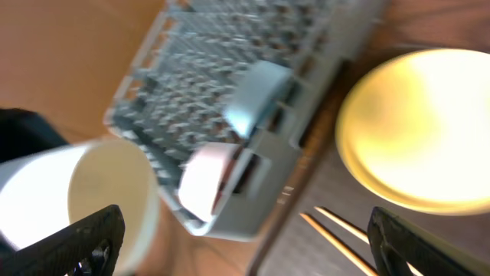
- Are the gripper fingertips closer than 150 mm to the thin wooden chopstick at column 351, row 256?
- no
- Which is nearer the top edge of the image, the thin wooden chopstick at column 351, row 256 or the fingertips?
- the fingertips
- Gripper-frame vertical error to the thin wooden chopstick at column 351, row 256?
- 176 mm down
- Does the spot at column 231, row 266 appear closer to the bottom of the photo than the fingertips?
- yes
